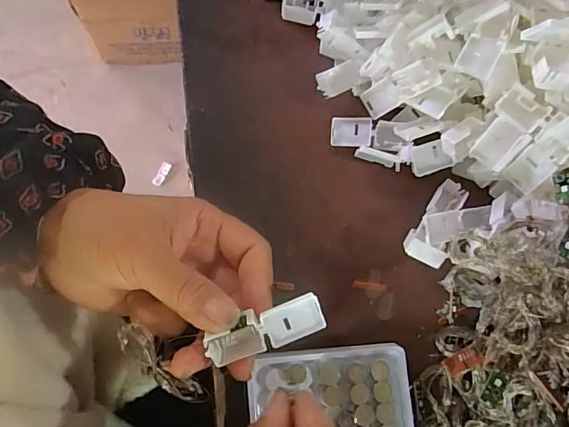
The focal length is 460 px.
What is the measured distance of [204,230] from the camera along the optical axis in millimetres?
246

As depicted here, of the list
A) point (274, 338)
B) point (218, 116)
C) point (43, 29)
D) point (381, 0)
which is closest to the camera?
point (274, 338)

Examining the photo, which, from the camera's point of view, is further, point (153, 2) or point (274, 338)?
point (153, 2)

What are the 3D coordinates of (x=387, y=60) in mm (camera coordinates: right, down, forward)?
(63, -95, 283)

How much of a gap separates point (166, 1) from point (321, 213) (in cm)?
75.3

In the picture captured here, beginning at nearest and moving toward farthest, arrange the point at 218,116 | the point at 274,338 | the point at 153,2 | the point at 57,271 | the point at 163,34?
the point at 274,338
the point at 57,271
the point at 218,116
the point at 153,2
the point at 163,34

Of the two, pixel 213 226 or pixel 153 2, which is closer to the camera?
pixel 213 226

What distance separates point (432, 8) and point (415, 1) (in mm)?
12

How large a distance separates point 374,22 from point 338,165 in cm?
9.4

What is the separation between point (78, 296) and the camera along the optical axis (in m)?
0.246

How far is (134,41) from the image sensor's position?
3.254 ft

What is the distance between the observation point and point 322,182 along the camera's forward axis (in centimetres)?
31.4

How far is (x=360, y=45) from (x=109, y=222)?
0.189 m

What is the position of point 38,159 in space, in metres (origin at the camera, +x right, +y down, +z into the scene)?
(-0.122, -0.027, 0.229)

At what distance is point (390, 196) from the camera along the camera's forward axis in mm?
313

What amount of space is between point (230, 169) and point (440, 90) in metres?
0.145

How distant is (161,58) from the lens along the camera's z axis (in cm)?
106.5

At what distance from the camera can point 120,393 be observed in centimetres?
37.0

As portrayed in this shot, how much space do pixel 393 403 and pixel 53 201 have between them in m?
0.218

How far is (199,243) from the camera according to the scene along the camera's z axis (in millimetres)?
247

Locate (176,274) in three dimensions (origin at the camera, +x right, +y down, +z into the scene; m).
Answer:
(-0.050, 0.029, 0.214)

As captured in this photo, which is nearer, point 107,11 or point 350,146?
point 350,146

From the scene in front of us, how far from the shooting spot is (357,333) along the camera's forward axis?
0.952 feet
